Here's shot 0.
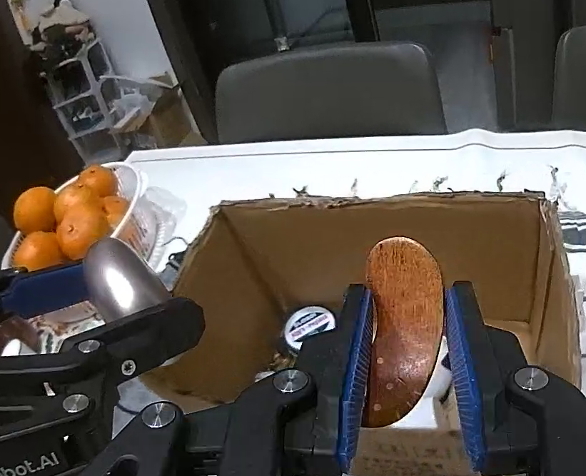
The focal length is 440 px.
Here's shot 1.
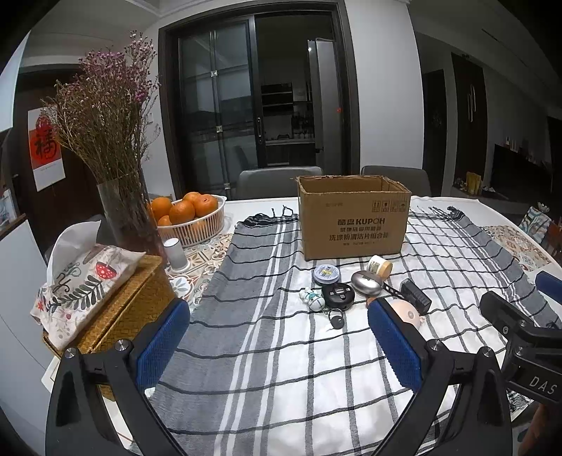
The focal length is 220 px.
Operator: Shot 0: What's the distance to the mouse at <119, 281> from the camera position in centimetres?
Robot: Looks like 15.8 cm.
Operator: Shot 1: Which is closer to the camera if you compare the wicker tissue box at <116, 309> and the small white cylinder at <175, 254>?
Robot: The wicker tissue box is nearer the lens.
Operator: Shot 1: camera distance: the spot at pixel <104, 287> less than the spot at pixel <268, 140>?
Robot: Yes.
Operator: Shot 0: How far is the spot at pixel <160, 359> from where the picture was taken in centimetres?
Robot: About 13.4 cm from the camera.
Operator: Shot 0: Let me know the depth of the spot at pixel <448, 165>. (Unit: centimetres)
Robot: Around 50.6 cm.
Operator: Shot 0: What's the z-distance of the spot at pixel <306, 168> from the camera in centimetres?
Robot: Looks like 59.7 cm.
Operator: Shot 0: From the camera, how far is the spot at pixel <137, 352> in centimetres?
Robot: The spot at pixel <137, 352> sits about 12.5 cm away.
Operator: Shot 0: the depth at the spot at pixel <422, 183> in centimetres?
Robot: Estimated at 49.8 cm.
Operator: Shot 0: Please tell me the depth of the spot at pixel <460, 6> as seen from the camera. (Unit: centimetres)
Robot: Roughly 269.5 cm from the viewpoint.
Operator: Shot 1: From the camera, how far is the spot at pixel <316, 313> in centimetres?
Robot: Its depth is about 33.4 cm.
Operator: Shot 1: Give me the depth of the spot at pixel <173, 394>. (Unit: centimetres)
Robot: Roughly 20.8 cm.
